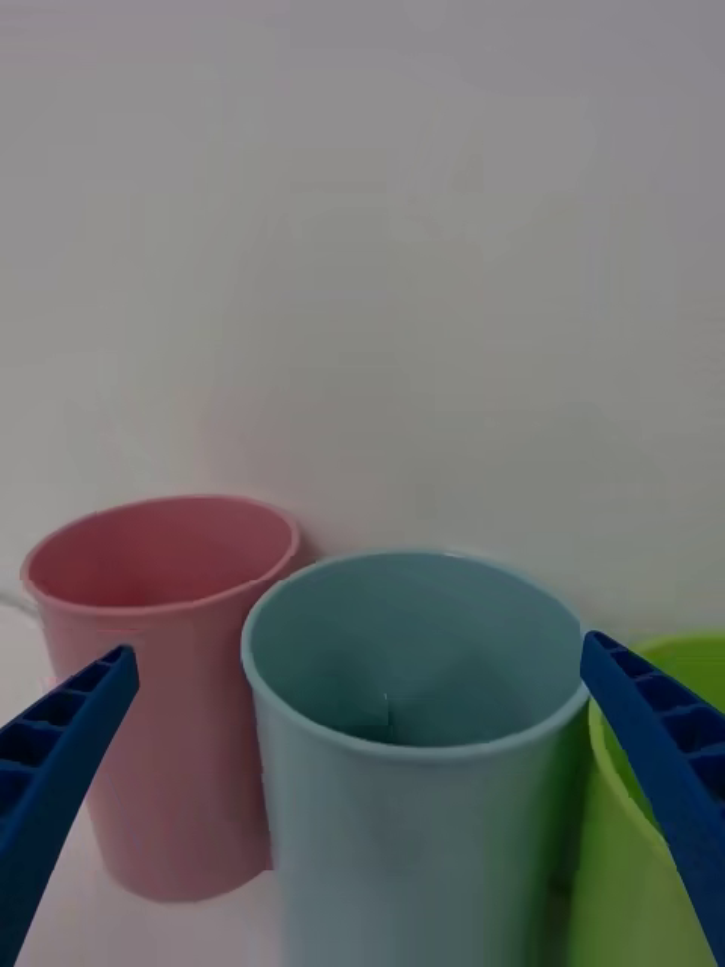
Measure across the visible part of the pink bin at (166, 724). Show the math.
Real size ≈ 26.7 cm
Edges: (147, 502), (253, 877)
Apparent size = √((253 - 147)² + (877 - 502)²) = 390 px
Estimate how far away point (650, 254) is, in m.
0.267
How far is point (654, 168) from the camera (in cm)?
25.7
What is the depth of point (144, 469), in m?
0.500
